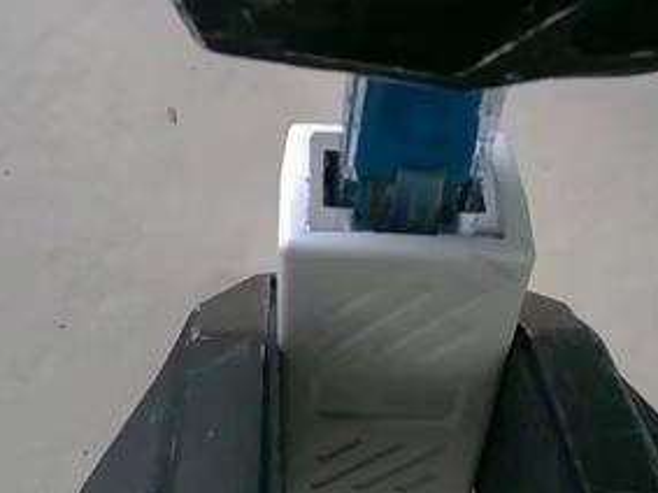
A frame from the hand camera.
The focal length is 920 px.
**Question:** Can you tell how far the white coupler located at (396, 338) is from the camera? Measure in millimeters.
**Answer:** About 77 mm from the camera.

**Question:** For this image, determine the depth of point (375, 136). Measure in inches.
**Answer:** Close to 2.8 in.

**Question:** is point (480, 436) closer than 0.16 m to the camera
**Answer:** Yep

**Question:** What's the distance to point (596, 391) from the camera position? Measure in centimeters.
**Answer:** It's 7.4 cm away.

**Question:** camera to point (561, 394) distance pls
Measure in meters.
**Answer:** Around 0.074 m.

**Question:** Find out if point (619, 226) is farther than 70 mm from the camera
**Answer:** Yep

